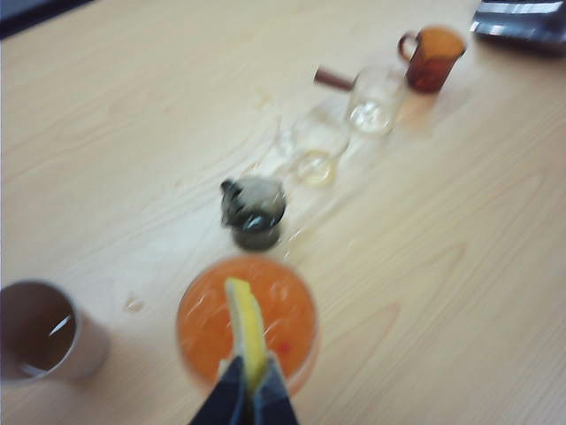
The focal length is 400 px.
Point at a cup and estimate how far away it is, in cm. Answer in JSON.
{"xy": [440, 46], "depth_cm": 49.3}
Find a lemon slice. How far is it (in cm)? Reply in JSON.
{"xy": [246, 319], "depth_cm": 11.3}
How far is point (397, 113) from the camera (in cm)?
50.9
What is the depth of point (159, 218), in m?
0.424
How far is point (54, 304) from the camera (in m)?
0.329
